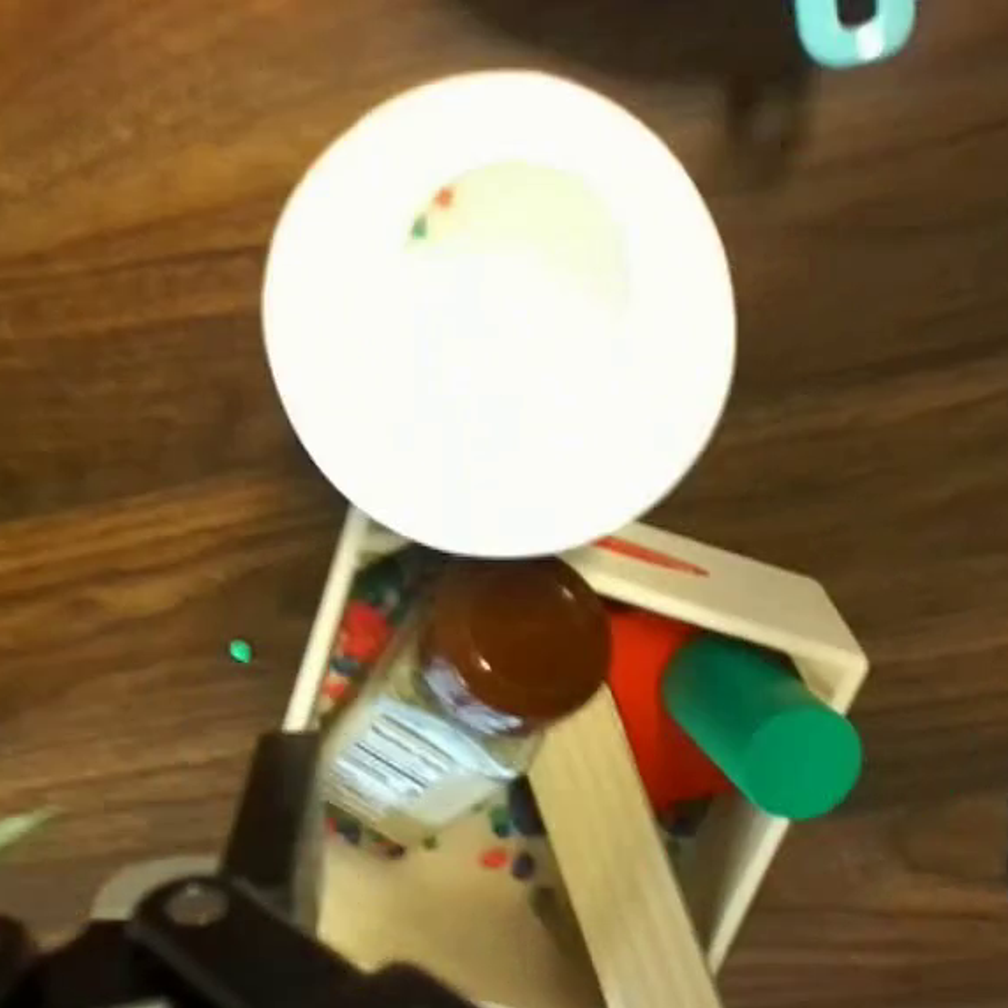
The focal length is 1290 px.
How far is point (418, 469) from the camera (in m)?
0.255
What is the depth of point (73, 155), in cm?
34.6
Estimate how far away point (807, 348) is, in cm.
34.7
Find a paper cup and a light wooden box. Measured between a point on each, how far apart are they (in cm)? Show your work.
Paper cup: pixel (496, 266), depth ≈ 24.6 cm
Light wooden box: pixel (418, 910), depth ≈ 37.8 cm
Gap across the image ≈ 15.1 cm
Depth gap = 37.8 - 24.6 = 13.2 cm
Distance = sqrt(gap across the image^2 + depth gap^2) = sqrt(15.1^2 + 13.2^2) = 20.1 cm
